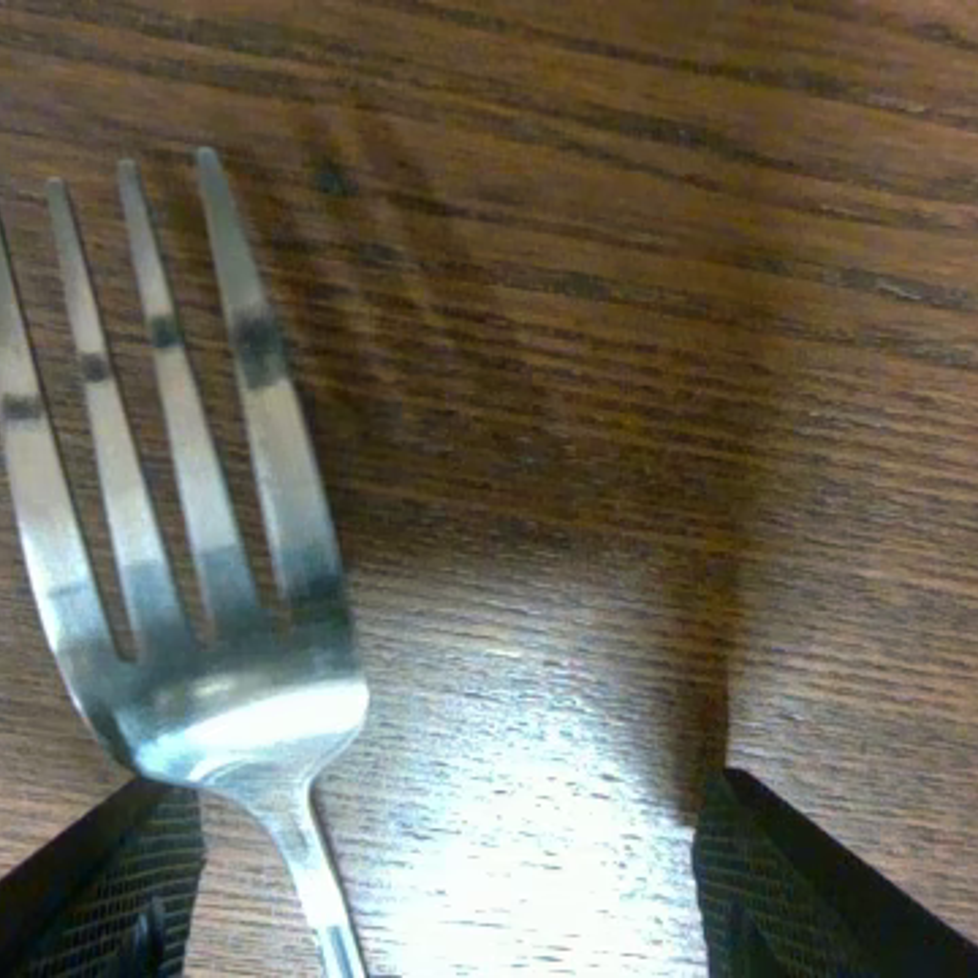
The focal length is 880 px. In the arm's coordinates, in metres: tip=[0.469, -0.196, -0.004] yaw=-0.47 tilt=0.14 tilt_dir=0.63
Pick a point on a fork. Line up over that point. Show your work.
Fork: pixel (224, 710)
Spot straight below the gripper: (434, 792)
Gap right in the picture: about -0.022 m
Gap up in the picture: about 0.014 m
Picture right, in the arm's axes = (cos(yaw), sin(yaw)) = (cos(-0.47), sin(-0.47)) = (0.892, -0.453)
Picture up, in the arm's axes = (-sin(yaw), cos(yaw)) = (0.453, 0.892)
Move = gap right * picture right + gap up * picture up = -0.022 * (0.892, -0.453) + 0.014 * (0.453, 0.892) = (-0.013, 0.022) m
Target = tip + move = (0.469, -0.196) + (-0.013, 0.022) = (0.456, -0.174) m
Length of the move = sqrt((-0.013)^2 + 0.022^2) = 0.026 m
Lined up already (within 0.02 m)? 0.026 >= 0.02, so no
